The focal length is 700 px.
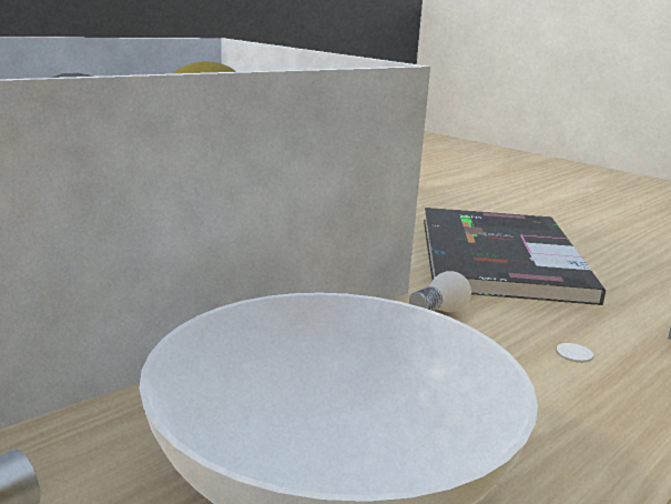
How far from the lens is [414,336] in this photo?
1.247ft

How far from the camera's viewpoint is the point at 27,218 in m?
0.324

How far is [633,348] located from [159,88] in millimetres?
347

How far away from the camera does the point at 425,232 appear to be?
681mm

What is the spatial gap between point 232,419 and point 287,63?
0.341 metres

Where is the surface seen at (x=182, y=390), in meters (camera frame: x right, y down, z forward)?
(-0.073, 0.066, 0.331)

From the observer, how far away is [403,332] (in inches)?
15.08

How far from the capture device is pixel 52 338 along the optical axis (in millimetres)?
350

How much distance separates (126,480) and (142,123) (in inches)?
6.76

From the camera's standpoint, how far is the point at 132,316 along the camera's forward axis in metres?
0.378

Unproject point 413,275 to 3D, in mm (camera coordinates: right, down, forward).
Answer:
(64, 20, 573)

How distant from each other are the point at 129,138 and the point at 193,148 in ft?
0.124

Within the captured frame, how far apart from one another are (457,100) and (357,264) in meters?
0.749

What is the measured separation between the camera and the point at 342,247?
0.473 metres

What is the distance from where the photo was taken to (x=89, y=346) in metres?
0.366

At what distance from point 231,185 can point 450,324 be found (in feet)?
0.477

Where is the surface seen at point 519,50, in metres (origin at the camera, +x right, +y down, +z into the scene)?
(0.282, -0.309, 1.071)

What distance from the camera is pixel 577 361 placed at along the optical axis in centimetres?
44.8
